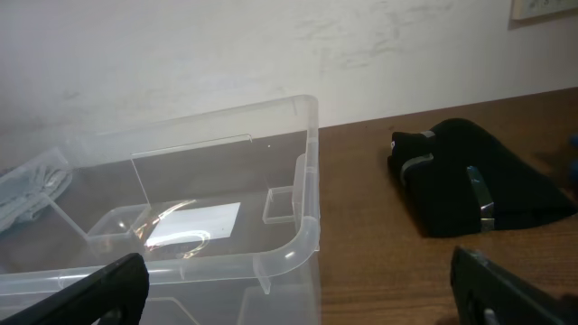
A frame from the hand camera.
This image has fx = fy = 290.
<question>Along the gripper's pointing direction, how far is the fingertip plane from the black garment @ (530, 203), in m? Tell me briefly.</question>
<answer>About 0.173 m, forward only.</answer>
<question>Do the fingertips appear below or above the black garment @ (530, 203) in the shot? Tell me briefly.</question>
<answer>In the shot, the fingertips are below the black garment @ (530, 203).</answer>
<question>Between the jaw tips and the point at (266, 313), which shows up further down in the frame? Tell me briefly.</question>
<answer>In the frame, the point at (266, 313) appears further down.</answer>
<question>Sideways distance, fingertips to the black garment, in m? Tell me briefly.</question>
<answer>Estimate: 0.240 m to the right.</answer>
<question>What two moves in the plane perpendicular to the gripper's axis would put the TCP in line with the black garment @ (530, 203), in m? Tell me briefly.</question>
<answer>You'd move 0.240 m to the right and 0.086 m down.</answer>
